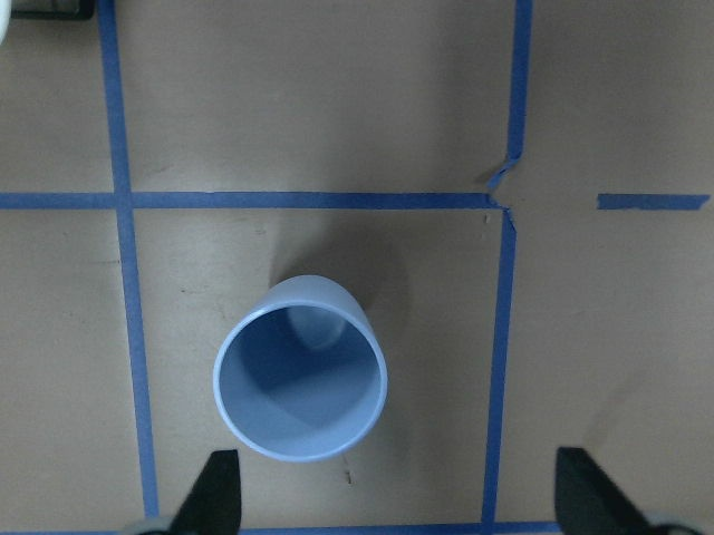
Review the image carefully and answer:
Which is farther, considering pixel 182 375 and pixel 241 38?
pixel 182 375

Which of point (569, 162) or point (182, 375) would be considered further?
point (182, 375)

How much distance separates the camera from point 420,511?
376 millimetres

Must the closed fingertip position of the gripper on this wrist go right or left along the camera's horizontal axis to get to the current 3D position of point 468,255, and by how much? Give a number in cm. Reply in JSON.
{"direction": "right", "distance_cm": 5.7}

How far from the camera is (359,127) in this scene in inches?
12.28

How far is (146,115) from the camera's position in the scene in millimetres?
305

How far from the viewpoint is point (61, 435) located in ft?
1.14

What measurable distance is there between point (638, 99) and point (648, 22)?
44mm

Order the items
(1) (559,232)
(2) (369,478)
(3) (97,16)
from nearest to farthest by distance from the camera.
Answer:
(3) (97,16) < (1) (559,232) < (2) (369,478)

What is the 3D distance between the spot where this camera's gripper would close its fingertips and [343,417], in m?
0.12

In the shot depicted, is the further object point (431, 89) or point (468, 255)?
point (468, 255)

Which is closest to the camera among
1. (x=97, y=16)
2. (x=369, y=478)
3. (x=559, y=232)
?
(x=97, y=16)

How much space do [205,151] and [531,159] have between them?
0.20 m

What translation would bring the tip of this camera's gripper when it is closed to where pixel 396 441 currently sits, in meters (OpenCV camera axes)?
(0.013, 0.065, 0.202)

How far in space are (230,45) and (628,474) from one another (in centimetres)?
39.8

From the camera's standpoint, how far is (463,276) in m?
0.34

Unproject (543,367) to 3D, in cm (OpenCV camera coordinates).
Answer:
(12.5, 6.9, 35.4)

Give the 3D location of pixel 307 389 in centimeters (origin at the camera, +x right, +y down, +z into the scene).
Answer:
(-3.2, 7.3, 30.4)

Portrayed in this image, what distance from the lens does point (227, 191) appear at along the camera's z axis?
317mm

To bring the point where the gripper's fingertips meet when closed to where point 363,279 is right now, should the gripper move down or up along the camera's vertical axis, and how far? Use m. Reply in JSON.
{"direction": "up", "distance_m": 0.050}

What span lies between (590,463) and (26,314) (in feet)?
1.10

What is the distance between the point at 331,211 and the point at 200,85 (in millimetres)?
106

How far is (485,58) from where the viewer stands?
12.05 inches

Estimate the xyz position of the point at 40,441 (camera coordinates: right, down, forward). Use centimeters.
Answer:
(-21.8, 11.9, 34.9)

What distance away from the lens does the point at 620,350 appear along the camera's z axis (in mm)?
354

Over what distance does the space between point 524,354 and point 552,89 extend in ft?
0.56

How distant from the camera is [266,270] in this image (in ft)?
1.08
